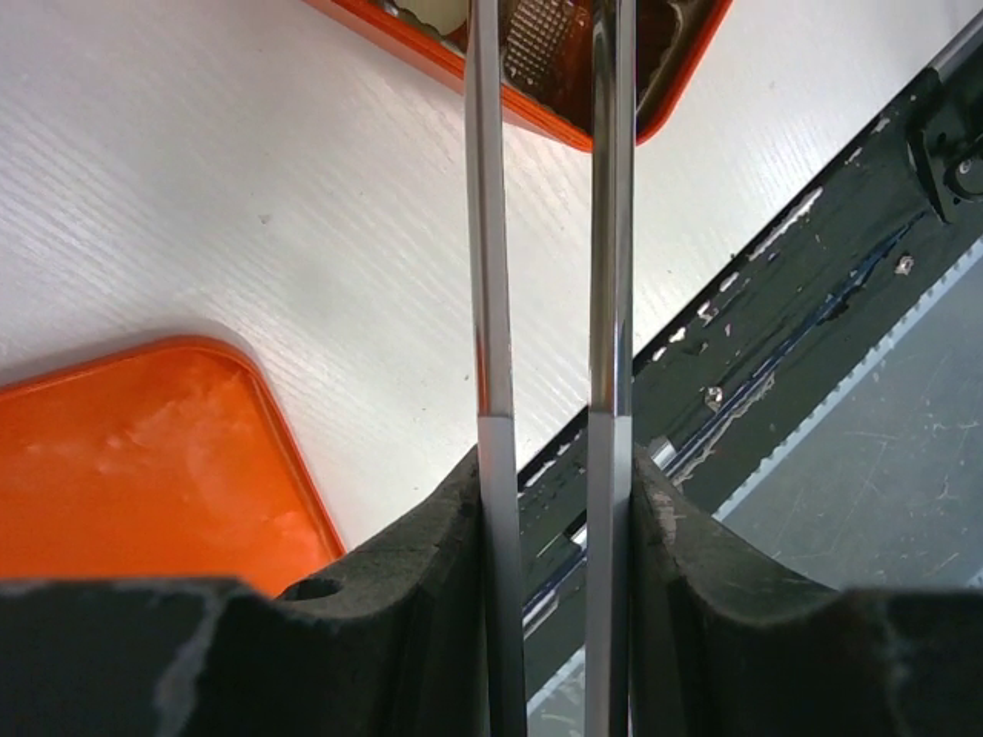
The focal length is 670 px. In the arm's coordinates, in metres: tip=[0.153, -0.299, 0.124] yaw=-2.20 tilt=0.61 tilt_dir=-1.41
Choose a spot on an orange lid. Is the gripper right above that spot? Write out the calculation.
Orange lid: pixel (114, 469)
Spot straight below the gripper: (419, 293)
Offset right in the image ≈ -0.108 m
Offset up in the image ≈ -0.042 m
Image right, in the arm's axes = (cos(yaw), sin(yaw)) = (cos(-2.20), sin(-2.20)) = (-0.589, -0.808)
Image up, in the arm's axes = (-sin(yaw), cos(yaw)) = (0.808, -0.589)
Move = offset right · image right + offset up · image up = -0.108 · (-0.589, -0.808) + (-0.042) · (0.808, -0.589) = (0.030, 0.112) m
Target = tip + move = (0.153, -0.299) + (0.030, 0.112) = (0.183, -0.187) m
Length of the move = √(0.030² + 0.112²) = 0.116 m
Lined up (within 0.02 m)? 0.116 ≥ 0.02, so no
